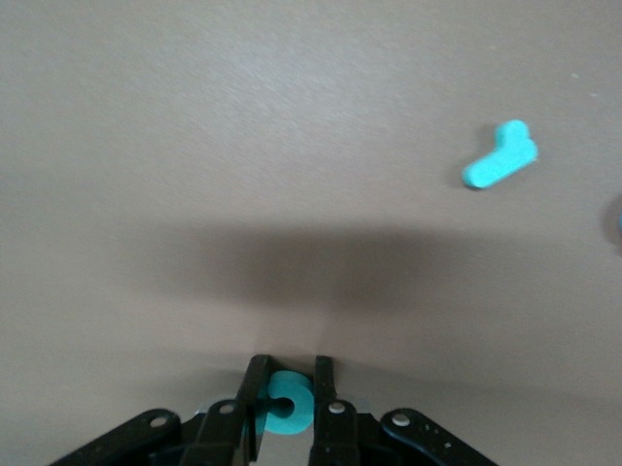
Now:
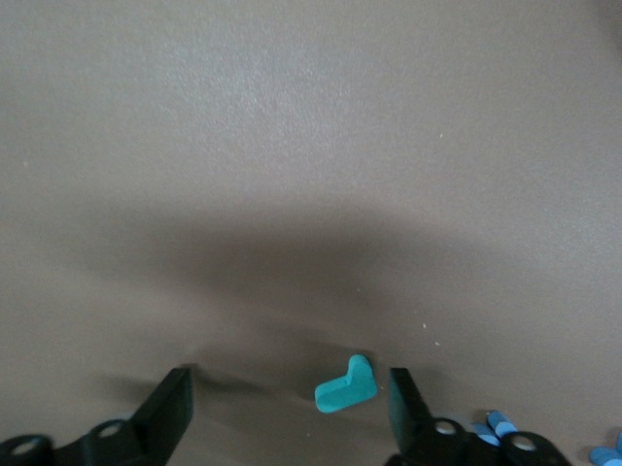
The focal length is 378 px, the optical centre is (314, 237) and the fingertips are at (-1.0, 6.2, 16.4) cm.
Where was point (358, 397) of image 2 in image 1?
[517, 161]
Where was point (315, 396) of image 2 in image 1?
[464, 176]
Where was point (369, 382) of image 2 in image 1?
[527, 142]
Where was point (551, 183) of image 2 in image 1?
out of view
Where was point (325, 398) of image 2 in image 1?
[477, 172]
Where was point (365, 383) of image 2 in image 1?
[523, 145]
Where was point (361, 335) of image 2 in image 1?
[501, 105]
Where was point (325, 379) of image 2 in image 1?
[470, 160]
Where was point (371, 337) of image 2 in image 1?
[515, 104]
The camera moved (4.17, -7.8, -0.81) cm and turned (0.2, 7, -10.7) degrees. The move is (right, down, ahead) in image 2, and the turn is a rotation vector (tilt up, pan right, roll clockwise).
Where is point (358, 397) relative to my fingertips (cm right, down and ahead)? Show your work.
In image 1: (517, 161)
Lens distortion: small
Without the rotation = (517, 161) rotated by (-0.2, -7, 10.7) degrees = (471, 199)
Shift in y = 199 − 397 = -198 px
Pixels from centre = 199 − 237 = -38 px
Depth = (focal length × move down − pixels from centre × move ahead) / shift = (378 × (-7.8) − (-38) × (-0.81)) / (-198) = (-2948.4 − 30.78) / (-198) = -2979.18 / (-198) = 15.0 cm
Right of the camera = (x − centre x) × depth / focal length = (358 − 314) × 15.0 / 378 = 1.7 cm
Down from the camera = (y − centre y) × depth / focal length = (397 − 237) × 15.0 / 378 = 6.3 cm
Offset = (right, down, depth) − fingertips = (1.7, 6.3, 15.0) − (-1.0, 6.2, 16.4) = (2.7, 0.1, -1.4) cm
If I closed now, would that point be between the fingertips? maybe
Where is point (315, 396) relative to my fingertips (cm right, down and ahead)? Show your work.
In image 1: (464, 176)
Lens distortion: small
Without the rotation = (464, 176) rotated by (-0.2, -7, 10.7) degrees = (421, 203)
Shift in y = 203 − 396 = -193 px
Pixels from centre = 203 − 237 = -34 px
Depth = (focal length × move down − pixels from centre × move ahead) / shift = (378 × (-7.8) − (-34) × (-0.81)) / (-193) = (-2948.4 − 27.54) / (-193) = -2975.94 / (-193) = 15.4 cm
Right of the camera = (x − centre x) × depth / focal length = (315 − 314) × 15.4 / 378 = 0.0 cm
Down from the camera = (y − centre y) × depth / focal length = (396 − 237) × 15.4 / 378 = 6.5 cm
Offset = (right, down, depth) − fingertips = (0.0, 6.5, 15.4) − (-1.0, 6.2, 16.4) = (1.0, 0.3, -1.0) cm
If I closed now, would that point be between the fingertips? yes
